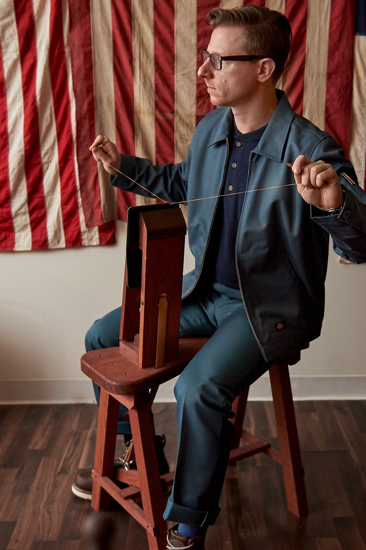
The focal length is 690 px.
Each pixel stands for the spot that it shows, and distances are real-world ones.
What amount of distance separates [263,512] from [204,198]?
3.49ft

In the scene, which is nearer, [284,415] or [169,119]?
[284,415]

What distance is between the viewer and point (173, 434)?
2857mm

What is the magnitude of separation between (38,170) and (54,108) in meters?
0.26

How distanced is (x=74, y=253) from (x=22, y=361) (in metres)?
0.56

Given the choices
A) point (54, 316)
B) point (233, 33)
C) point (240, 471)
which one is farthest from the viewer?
point (54, 316)

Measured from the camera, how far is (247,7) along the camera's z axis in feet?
6.70

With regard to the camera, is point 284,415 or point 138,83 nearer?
point 284,415

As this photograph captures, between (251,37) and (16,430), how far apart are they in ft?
5.95

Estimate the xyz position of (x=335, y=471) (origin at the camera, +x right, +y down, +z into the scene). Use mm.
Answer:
(564, 724, 2559)

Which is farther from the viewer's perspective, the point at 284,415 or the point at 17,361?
the point at 17,361

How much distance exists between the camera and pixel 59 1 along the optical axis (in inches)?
106

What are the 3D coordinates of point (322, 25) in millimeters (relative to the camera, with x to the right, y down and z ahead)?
(550, -982, 2701)

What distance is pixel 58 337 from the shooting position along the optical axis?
3110 millimetres

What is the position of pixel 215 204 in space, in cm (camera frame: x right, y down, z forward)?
(10, -22, 217)

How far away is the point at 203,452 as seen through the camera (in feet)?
6.16

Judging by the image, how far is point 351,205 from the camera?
175cm

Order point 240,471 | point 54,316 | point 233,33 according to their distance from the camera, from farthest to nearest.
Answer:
point 54,316 > point 240,471 > point 233,33

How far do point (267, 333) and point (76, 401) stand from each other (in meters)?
1.41

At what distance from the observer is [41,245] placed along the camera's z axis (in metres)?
2.96

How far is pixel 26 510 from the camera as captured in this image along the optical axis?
7.68ft

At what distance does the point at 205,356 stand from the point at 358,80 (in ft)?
4.74

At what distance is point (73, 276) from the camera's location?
304 cm
